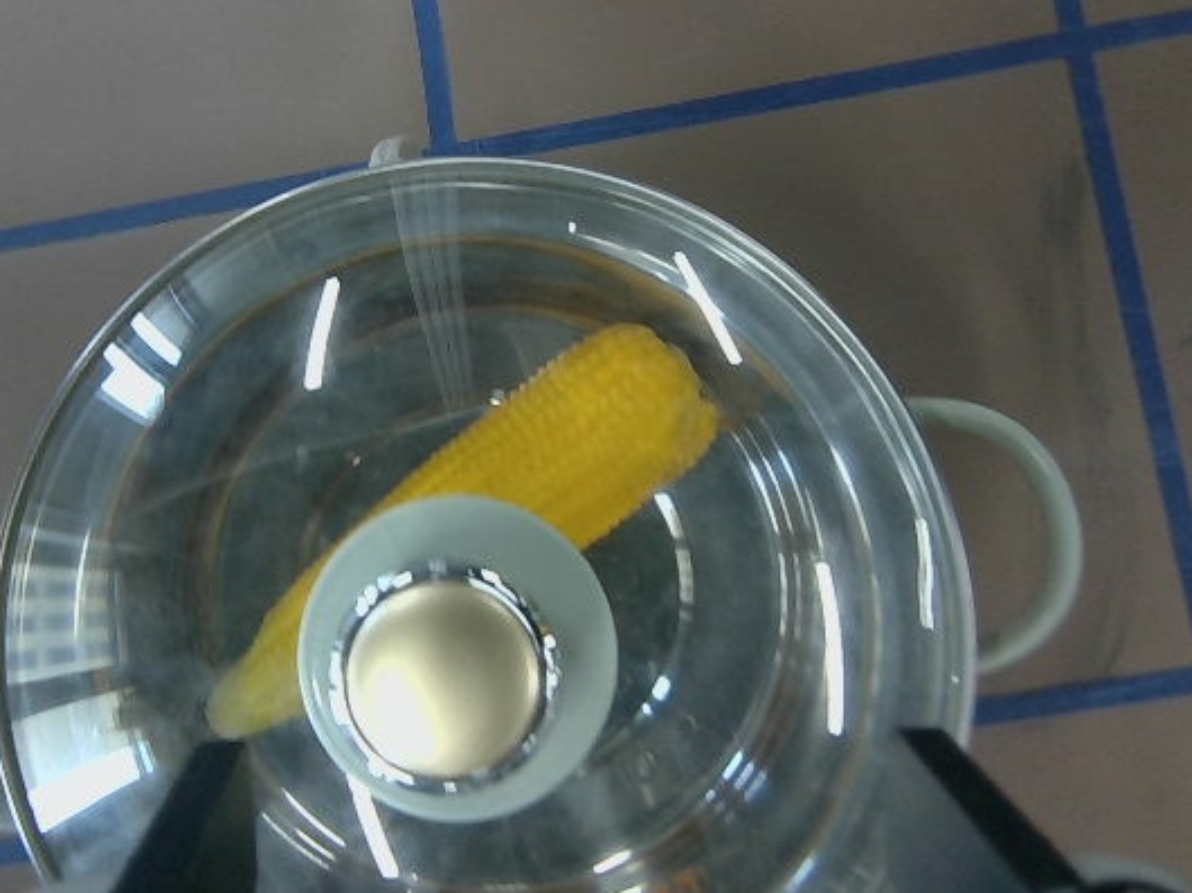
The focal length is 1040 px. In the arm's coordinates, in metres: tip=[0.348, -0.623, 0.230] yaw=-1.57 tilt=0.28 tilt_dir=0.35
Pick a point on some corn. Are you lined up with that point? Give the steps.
Corn: pixel (610, 419)
Going straight down, the gripper lands at: (569, 711)
Gap right in the picture ≈ 0.011 m
Gap up in the picture ≈ 0.067 m
Picture right, in the arm's axes = (cos(yaw), sin(yaw)) = (cos(-1.57), sin(-1.57)) = (0.001, -1.000)
Picture up, in the arm's axes = (-sin(yaw), cos(yaw)) = (1.000, 0.001)
Move = gap right × picture right + gap up × picture up = 0.011 × (0.001, -1.000) + 0.067 × (1.000, 0.001) = (0.067, -0.011) m
Goal = tip + move = (0.348, -0.623) + (0.067, -0.011) = (0.415, -0.634) m
Length of the move = √(0.067² + (-0.011)²) = 0.068 m
Lined up (within 0.02 m)? 0.068 ≥ 0.02, so no
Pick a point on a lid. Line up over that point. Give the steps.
Lid: pixel (682, 687)
Going straight down, the gripper lands at: (569, 711)
Gap right in the picture ≈ 0.031 m
Gap up in the picture ≈ -0.012 m, after correcting for the viewing angle (in raw pixels, the point is above the landing spot)
Picture right, in the arm's axes = (cos(yaw), sin(yaw)) = (cos(-1.57), sin(-1.57)) = (0.001, -1.000)
Picture up, in the arm's axes = (-sin(yaw), cos(yaw)) = (1.000, 0.001)
Move = gap right × picture right + gap up × picture up = 0.031 × (0.001, -1.000) + (-0.012) × (1.000, 0.001) = (-0.012, -0.031) m
Goal = tip + move = (0.348, -0.623) + (-0.012, -0.031) = (0.336, -0.654) m
Length of the move = √((-0.012)² + (-0.031)²) = 0.033 m
Lined up before moving (within 0.02 m)? 0.033 ≥ 0.02, so no
